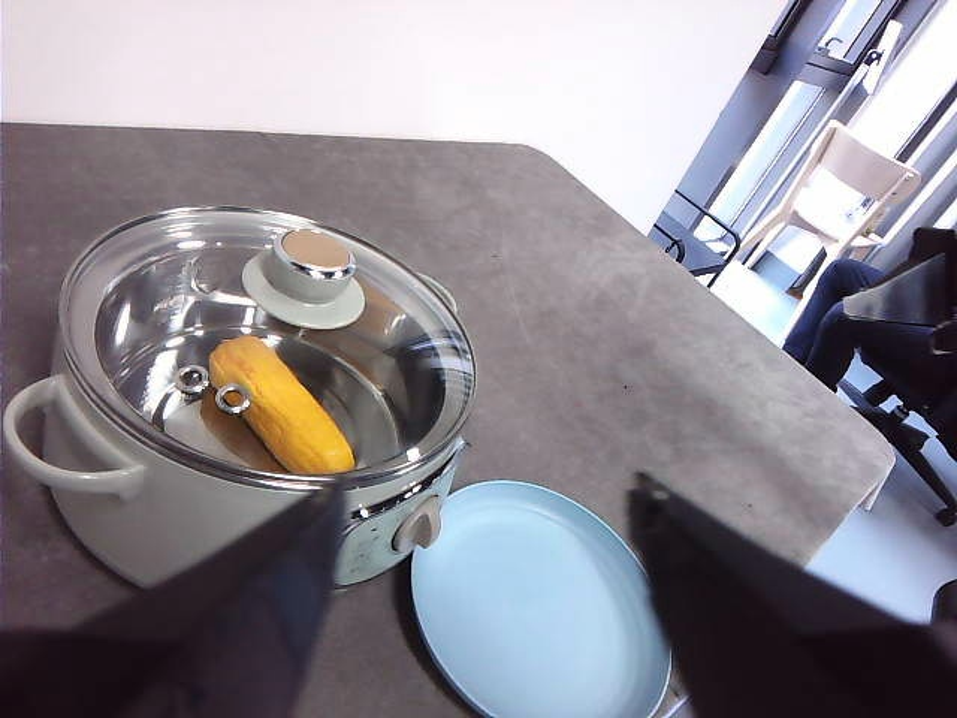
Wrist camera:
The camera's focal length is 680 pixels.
<question>Pushing it away from the image centre, which direction does the corn located at (290,422) go: left or right?</question>
<answer>left</answer>
<question>A horizontal line sweeps down the photo from the top edge. Which of the corn located at (290,422) or the lid located at (160,283) does it touch first?</question>
<answer>the lid</answer>
